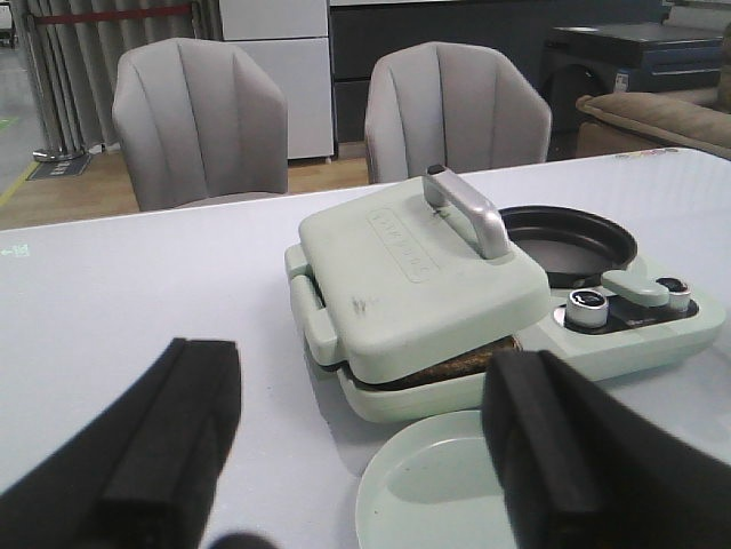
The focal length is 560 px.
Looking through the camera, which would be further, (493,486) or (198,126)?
(198,126)

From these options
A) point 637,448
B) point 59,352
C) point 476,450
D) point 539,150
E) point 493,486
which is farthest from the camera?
point 539,150

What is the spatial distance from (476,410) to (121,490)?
1.327ft

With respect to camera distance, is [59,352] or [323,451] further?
[59,352]

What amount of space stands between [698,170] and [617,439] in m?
1.086

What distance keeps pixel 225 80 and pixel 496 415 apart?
1731 mm

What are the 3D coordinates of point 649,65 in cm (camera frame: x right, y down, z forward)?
(100.5, -65.1, 200.9)

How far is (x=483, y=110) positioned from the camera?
1459 millimetres

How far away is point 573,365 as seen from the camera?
0.452m

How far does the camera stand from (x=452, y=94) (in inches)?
57.67

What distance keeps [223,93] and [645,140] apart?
1.276 m

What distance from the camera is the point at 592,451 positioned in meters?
0.082

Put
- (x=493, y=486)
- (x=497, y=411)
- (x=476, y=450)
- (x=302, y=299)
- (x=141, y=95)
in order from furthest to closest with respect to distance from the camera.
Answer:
1. (x=141, y=95)
2. (x=302, y=299)
3. (x=476, y=450)
4. (x=493, y=486)
5. (x=497, y=411)

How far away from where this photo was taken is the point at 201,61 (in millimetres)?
1678

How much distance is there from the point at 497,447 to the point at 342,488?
1.113ft

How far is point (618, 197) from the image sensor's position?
899 mm

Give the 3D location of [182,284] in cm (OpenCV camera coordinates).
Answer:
(-22.7, 4.3, 69.1)

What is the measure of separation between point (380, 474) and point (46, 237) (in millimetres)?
660

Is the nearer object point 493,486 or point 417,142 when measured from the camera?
point 493,486

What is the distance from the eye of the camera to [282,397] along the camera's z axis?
499 millimetres

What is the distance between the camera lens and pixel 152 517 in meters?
0.071

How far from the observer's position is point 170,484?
0.242 ft

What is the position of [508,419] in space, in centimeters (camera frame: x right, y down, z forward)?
(2.4, 2.9, 9.6)
